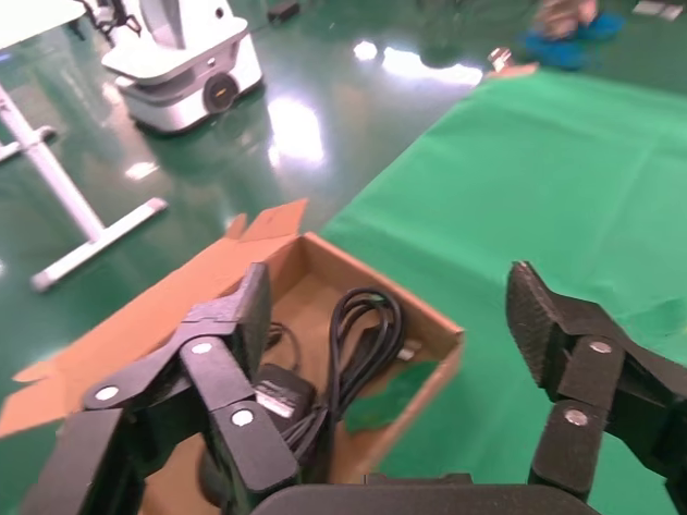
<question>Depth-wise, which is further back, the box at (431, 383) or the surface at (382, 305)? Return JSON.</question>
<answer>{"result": "surface at (382, 305)"}</answer>
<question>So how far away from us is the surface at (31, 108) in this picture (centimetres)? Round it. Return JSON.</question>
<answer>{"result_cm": 239}</answer>
